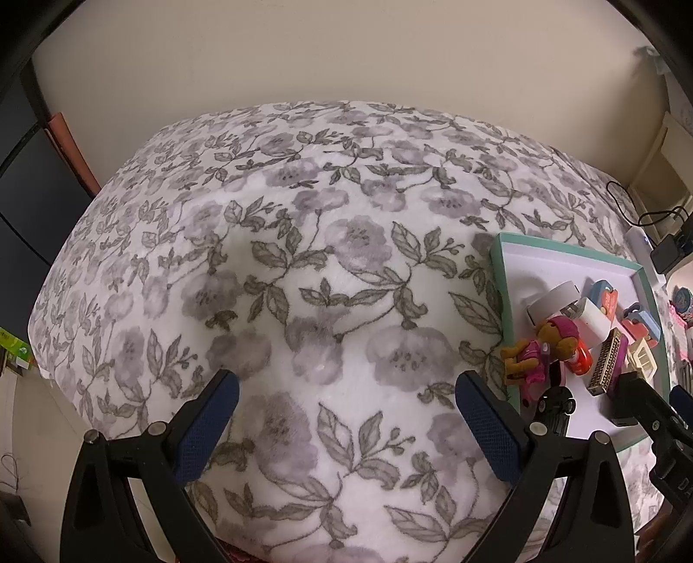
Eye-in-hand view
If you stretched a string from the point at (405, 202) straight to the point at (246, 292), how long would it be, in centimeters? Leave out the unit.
20.5
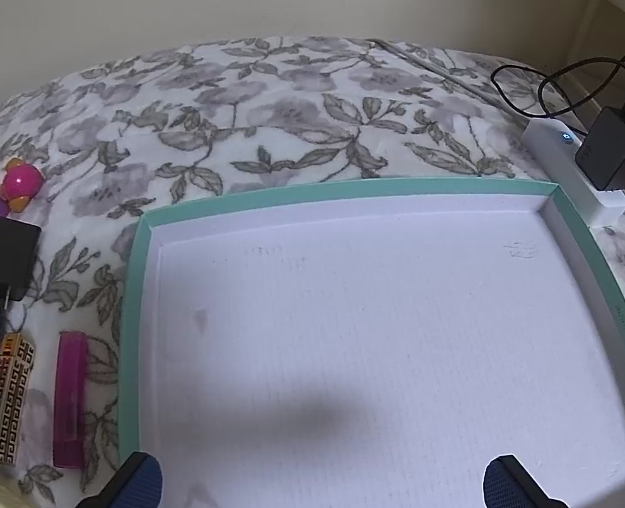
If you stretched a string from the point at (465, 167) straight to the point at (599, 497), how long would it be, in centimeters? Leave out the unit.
26.1
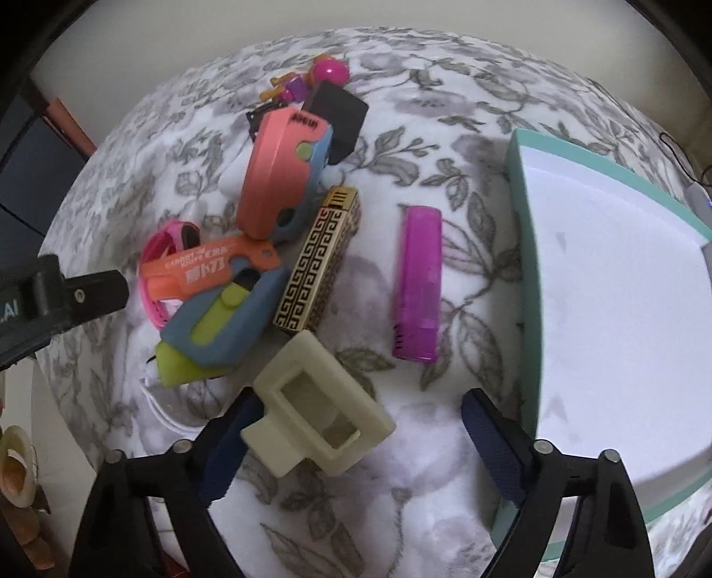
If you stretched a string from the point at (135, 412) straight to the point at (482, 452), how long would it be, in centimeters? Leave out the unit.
21.0
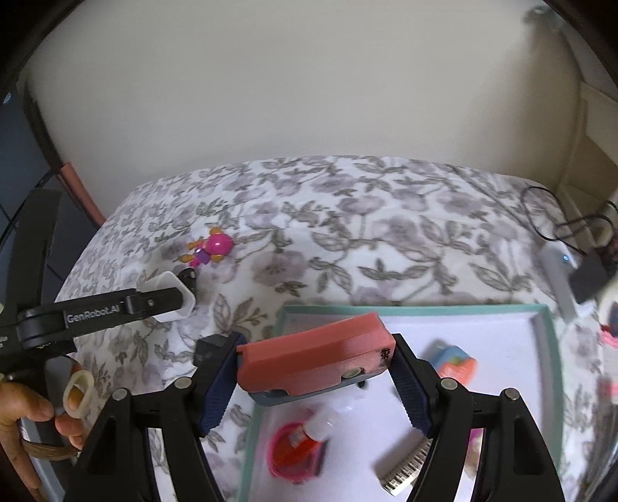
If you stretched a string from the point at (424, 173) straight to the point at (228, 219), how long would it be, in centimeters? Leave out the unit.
34.8
